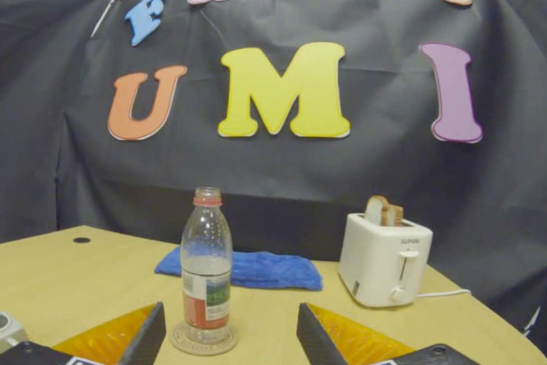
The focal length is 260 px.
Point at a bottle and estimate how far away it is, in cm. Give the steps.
Pixel: (205, 236)
Opposite edges: (181, 265), (231, 265)
Apparent size = 231 - 181 = 50 px
Physical size ≈ 5.6 cm
Depth = focal length × physical size / apparent size = 260 × 5.6 / 50 = 29.1 cm
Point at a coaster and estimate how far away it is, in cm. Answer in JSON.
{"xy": [183, 343], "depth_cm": 28.4}
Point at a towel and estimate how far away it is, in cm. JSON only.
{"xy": [263, 269], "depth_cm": 55.1}
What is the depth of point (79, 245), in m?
0.650
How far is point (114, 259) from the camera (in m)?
0.589
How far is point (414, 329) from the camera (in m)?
0.288
